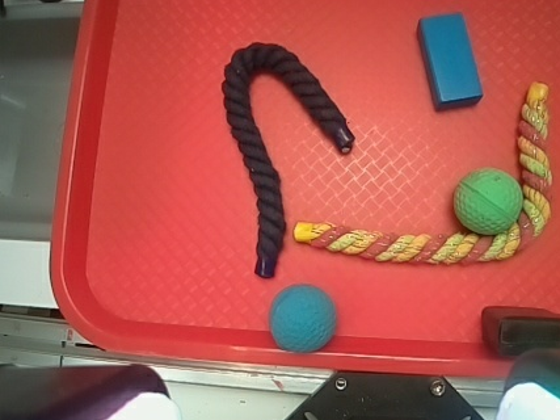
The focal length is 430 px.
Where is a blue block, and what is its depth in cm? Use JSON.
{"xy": [450, 59], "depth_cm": 28.5}
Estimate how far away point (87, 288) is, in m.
0.287
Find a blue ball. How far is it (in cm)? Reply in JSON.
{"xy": [303, 316], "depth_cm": 25.5}
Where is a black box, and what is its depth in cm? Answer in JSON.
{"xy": [530, 330], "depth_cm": 24.0}
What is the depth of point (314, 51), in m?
0.303
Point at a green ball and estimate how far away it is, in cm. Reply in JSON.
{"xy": [489, 201], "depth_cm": 25.2}
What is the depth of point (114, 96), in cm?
30.2
